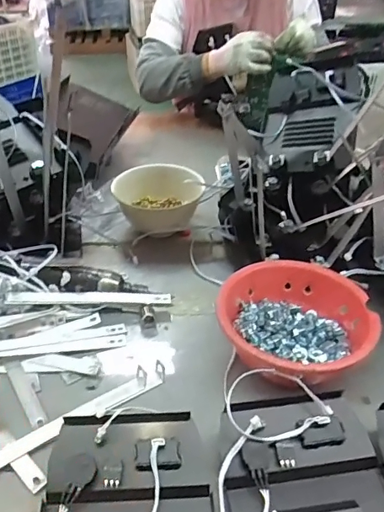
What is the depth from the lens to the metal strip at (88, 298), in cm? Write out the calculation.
Edge pixels: (5, 298), (172, 298)
Physical span parallel to the image plane ≈ 22.3 cm
Apparent span = 172 − 5 = 167 px
Focal length ≈ 470 px
Depth = focal length × physical span / apparent span = 470 × 22.3 / 167 = 62.8 cm
